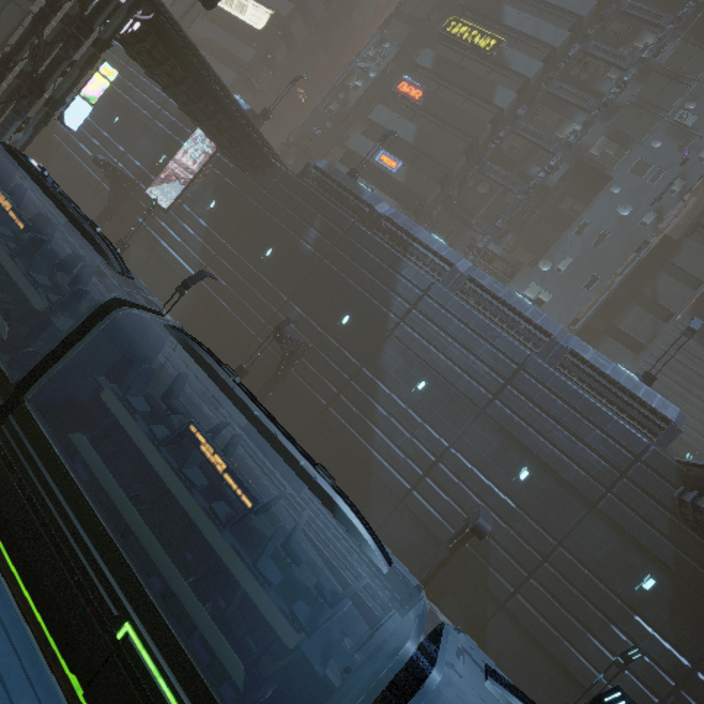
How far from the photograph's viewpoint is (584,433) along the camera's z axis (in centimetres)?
2241

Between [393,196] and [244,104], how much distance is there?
13285 mm

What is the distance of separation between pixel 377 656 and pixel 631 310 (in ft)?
114

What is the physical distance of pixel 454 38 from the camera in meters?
36.7

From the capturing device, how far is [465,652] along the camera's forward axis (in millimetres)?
21404

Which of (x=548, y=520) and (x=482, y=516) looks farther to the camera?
(x=548, y=520)

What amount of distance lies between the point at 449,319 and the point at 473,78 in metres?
23.7

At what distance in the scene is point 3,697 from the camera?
8.15 m

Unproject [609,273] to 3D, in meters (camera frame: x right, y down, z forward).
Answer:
(18.45, -5.84, 34.77)

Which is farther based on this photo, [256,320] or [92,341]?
[256,320]

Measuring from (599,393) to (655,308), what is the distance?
17.1 m

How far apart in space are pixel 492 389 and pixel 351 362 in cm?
728

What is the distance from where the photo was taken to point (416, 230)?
26.5 m

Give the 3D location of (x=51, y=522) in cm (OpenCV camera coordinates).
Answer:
(-550, 307, 845)

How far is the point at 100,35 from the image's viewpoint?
16830 mm

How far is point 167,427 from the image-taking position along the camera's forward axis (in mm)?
10111

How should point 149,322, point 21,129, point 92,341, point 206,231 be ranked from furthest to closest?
point 206,231, point 21,129, point 149,322, point 92,341

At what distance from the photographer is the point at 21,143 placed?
56.5 feet

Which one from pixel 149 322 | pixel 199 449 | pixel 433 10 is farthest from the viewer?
pixel 433 10

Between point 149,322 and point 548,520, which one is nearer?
point 149,322

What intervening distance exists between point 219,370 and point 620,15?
45925 mm

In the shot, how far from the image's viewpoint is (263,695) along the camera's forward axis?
7654mm

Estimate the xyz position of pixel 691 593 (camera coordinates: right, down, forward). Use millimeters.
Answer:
(13632, 9614, 20946)
